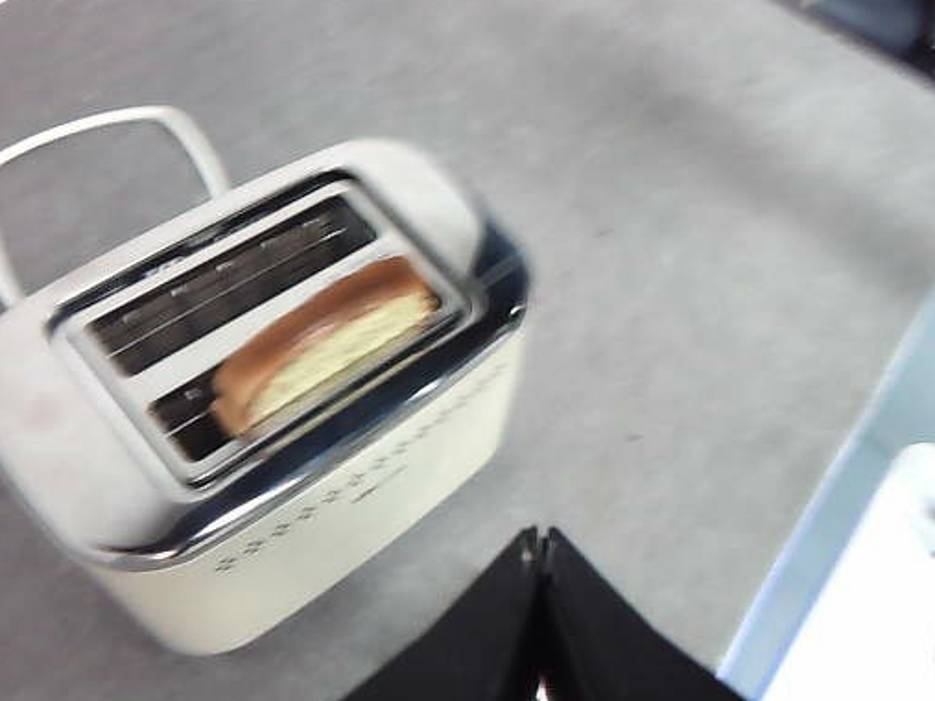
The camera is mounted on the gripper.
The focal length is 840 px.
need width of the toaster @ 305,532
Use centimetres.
25.2 centimetres, roughly.
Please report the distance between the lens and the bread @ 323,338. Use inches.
About 15.0 inches.
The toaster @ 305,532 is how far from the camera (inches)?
About 15.9 inches from the camera.
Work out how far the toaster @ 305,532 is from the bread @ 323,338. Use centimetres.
I get 9.6 centimetres.
